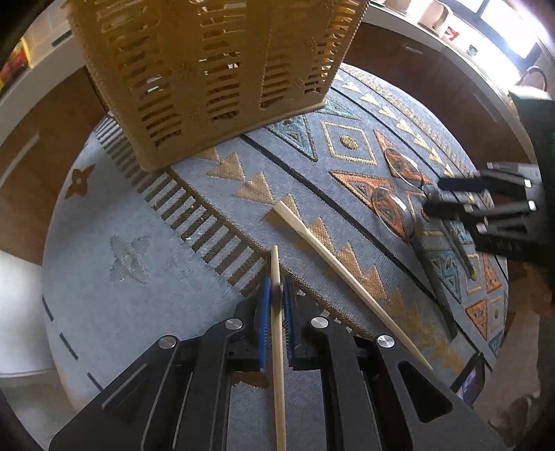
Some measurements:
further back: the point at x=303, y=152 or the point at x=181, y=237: point at x=303, y=152
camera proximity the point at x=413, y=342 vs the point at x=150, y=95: point at x=150, y=95
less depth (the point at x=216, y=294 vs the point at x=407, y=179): point at x=216, y=294
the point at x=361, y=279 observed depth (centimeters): 14
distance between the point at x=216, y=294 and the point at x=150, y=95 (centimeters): 12
